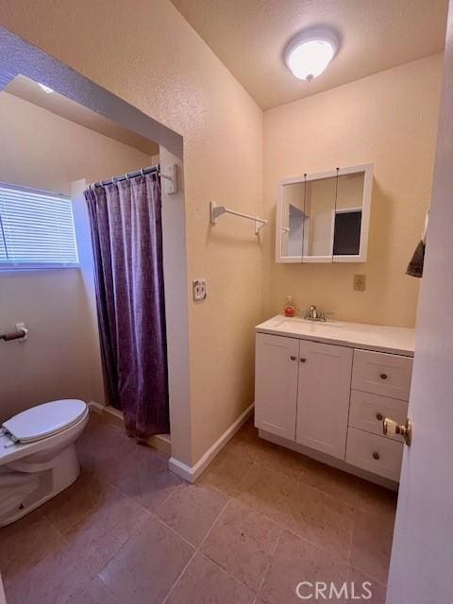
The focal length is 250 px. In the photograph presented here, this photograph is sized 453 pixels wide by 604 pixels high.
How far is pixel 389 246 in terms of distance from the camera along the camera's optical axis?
165 centimetres

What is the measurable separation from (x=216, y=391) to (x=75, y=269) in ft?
5.05

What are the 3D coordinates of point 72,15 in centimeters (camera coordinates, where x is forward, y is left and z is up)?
(76, 48, 89)

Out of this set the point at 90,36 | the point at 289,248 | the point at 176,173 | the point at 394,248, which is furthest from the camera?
the point at 289,248

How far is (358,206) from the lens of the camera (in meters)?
1.65

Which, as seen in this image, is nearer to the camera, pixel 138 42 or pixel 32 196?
pixel 138 42

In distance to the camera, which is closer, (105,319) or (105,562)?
(105,562)

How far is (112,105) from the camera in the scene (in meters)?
0.95

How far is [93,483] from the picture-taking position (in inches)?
59.4

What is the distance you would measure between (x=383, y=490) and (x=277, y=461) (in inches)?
24.5

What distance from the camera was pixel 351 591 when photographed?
102 cm

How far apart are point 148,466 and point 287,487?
902 mm

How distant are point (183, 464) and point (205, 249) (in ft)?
4.43

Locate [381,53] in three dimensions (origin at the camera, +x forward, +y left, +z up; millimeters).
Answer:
(1406, -889, 1424)

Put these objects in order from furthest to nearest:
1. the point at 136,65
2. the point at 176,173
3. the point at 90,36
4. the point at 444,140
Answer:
the point at 176,173 → the point at 136,65 → the point at 90,36 → the point at 444,140

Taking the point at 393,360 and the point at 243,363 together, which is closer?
the point at 393,360

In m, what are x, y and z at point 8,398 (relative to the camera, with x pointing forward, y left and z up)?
(1.73, 1.53, -0.68)

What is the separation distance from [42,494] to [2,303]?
48.1 inches

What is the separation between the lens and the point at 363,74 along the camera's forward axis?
61.7 inches

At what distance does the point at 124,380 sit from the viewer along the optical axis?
1.91 meters

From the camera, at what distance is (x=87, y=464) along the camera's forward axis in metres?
1.66

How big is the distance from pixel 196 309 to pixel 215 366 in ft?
1.50

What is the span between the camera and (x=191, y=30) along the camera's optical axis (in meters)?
1.22
